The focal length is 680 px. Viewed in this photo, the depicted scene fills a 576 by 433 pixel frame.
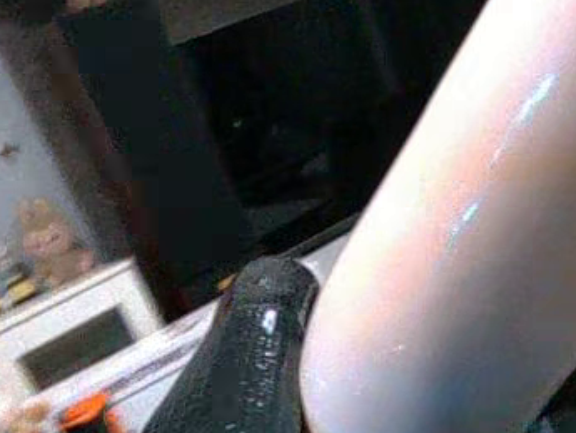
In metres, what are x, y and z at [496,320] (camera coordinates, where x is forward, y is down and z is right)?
(0.058, 0.009, 0.018)

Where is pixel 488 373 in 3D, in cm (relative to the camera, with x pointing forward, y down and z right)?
(5.8, 1.4, 1.8)

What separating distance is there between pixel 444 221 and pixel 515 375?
0.015 metres

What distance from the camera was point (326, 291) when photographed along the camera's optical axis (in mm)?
69

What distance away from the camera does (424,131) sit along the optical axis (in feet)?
0.210

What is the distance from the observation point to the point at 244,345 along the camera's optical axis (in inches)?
2.56

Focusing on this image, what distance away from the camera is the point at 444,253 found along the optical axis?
0.058m

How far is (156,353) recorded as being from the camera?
40.04 inches

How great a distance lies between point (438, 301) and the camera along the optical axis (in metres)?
0.058

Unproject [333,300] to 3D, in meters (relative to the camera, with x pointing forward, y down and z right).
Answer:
(0.067, 0.008, 0.004)

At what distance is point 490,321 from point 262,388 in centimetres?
2.1

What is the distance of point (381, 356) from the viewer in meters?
0.061

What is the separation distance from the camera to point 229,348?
65 mm

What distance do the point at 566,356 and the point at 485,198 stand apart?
0.016 meters

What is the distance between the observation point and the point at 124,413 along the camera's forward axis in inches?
37.50
